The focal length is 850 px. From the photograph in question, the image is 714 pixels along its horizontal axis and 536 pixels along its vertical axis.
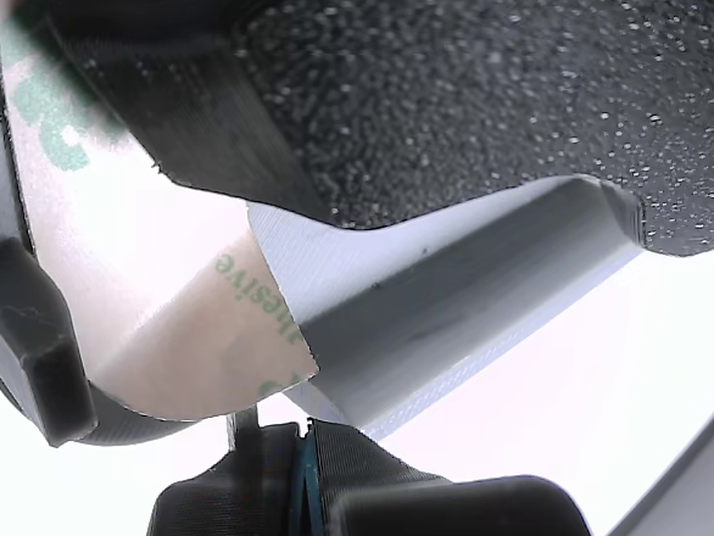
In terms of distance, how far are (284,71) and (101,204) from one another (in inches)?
1.65

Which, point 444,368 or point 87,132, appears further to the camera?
point 444,368

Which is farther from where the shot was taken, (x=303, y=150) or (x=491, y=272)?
(x=491, y=272)

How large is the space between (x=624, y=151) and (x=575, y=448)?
38.6 centimetres

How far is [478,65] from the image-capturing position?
0.211 ft

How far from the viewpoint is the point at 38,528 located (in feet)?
0.59

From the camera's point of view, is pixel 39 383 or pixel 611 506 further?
pixel 611 506

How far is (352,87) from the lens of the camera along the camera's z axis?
6.4 cm

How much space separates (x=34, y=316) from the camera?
76 mm

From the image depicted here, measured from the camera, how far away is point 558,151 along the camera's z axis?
76 millimetres

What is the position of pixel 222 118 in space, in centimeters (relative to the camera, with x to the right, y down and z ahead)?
(-1.1, -1.3, 6.9)

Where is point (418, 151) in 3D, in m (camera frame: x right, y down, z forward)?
(0.005, -0.010, 0.072)

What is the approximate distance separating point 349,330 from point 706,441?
733 millimetres

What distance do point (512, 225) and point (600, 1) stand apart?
101 millimetres

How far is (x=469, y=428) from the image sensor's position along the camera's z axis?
324mm

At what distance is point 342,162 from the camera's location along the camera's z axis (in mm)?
72

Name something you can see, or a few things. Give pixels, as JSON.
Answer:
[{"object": "beige film", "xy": [160, 283]}]

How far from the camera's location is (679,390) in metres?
0.56
